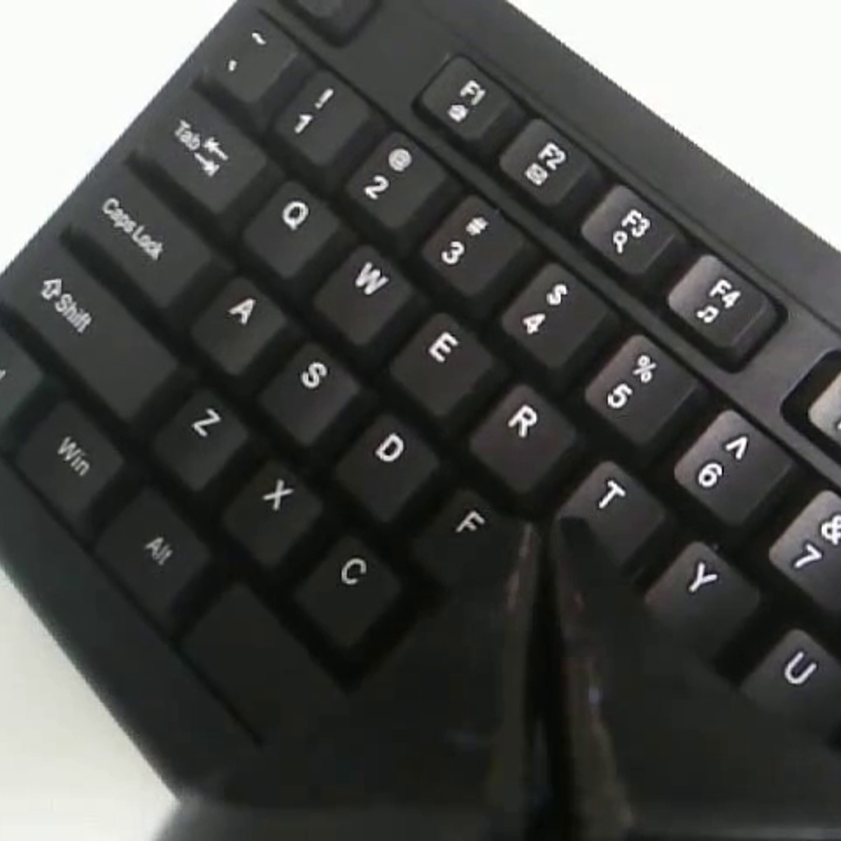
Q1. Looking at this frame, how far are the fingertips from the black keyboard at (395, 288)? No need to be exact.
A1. Roughly 6 cm.

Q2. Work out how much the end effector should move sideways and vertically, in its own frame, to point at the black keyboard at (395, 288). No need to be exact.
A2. Left: 2 cm, up: 4 cm.

